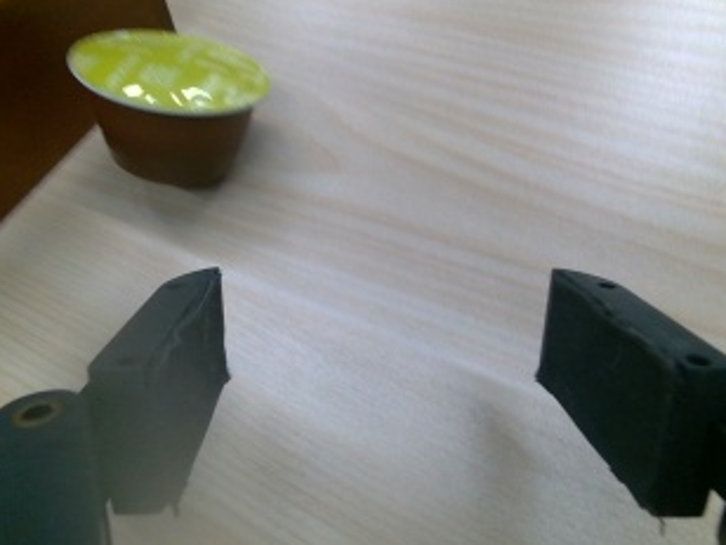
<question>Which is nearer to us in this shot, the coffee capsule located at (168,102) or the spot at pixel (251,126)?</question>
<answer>Closer: the coffee capsule located at (168,102)</answer>
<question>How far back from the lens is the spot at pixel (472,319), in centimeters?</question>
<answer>Somewhere near 14.2 centimeters.</answer>
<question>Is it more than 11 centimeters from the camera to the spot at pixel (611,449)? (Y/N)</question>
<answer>N</answer>
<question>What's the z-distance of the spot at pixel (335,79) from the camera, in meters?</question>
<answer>Its depth is about 0.186 meters.</answer>
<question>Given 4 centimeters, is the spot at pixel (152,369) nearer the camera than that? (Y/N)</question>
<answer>N</answer>
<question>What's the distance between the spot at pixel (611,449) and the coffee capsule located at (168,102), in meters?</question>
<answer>Around 0.132 meters, point to point.</answer>
